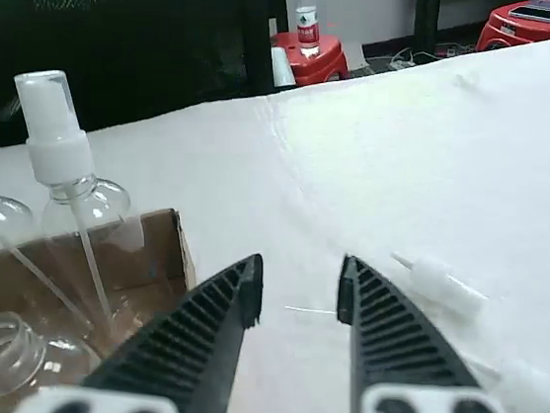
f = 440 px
Query: More than 7 in between the camera and pixel <322, 370>?
Result: Yes
Query: camera to pixel <326, 380> distance pls
Reply in plain English.
Result: Relative to the camera, pixel <326, 380> sits at a depth of 8.8 in.
Query: Which object lies further away from the lens, pixel <325, 118> or pixel <445, 292>? Reply in plain English.
Result: Comparing how far pixel <325, 118> and pixel <445, 292> are from the camera, the farther is pixel <325, 118>.
Query: Straight-line distance, pixel <445, 292> to pixel <325, 118>? Reply in plain English.
Result: Pixel <445, 292> and pixel <325, 118> are 8.8 in apart.
Query: Pixel <329, 219> and pixel <516, 97>: which one is nearer to the camera? Reply in plain English.
Result: Comparing how far pixel <329, 219> and pixel <516, 97> are from the camera, the nearer is pixel <329, 219>.
Query: How far apart are pixel <514, 156> and pixel <322, 370> in real space, point to point? Reply in plain English.
Result: In the real scene, pixel <514, 156> and pixel <322, 370> are separated by 9.1 in, point to point.
Query: Estimate the camera's range to pixel <514, 156>. Reply in plain English.
Result: The estimated depth of pixel <514, 156> from the camera is 13.4 in.
Query: Kindly provide the distance between pixel <516, 97> and pixel <326, 380>. Reply in plain English.
Result: The distance from pixel <516, 97> to pixel <326, 380> is 12.8 in.
